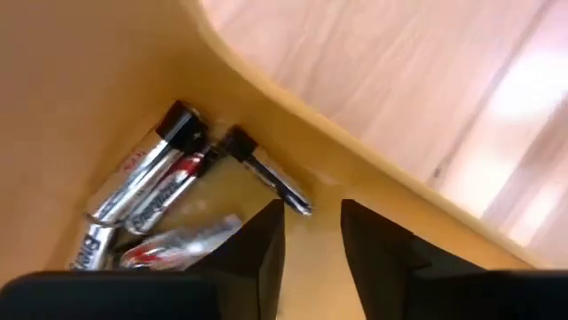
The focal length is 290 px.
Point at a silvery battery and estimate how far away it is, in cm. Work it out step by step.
Position in the image: (176, 138)
Endpoints: (100, 224), (196, 114)
Size in pixels = sqrt((196 - 100)^2 + (224 - 114)^2) = 146 px
Real size ≈ 5.1 cm
Depth = focal length * real size / size in pixels = 290 * 5.1 / 146 = 10.1 cm
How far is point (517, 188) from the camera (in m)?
0.17
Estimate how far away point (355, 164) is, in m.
0.13
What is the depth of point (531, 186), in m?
0.17
